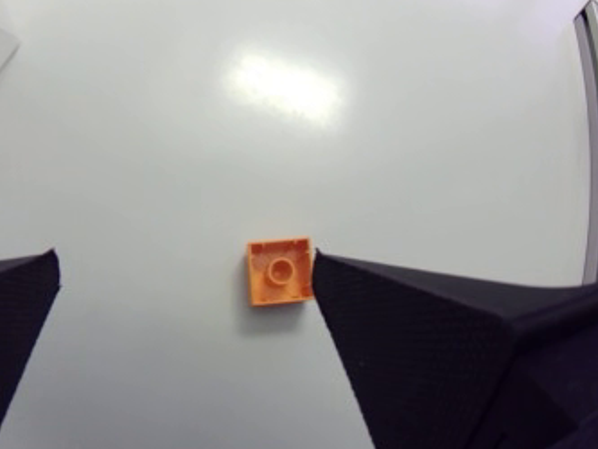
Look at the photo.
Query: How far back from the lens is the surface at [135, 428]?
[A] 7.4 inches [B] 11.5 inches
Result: A
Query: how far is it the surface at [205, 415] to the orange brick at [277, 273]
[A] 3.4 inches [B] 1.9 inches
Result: A
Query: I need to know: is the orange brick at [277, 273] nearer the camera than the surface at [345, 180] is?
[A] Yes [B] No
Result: A
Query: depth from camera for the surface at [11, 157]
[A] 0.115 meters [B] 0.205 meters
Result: B
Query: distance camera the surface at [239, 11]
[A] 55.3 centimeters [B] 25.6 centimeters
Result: B
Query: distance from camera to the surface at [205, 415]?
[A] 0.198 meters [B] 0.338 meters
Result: A
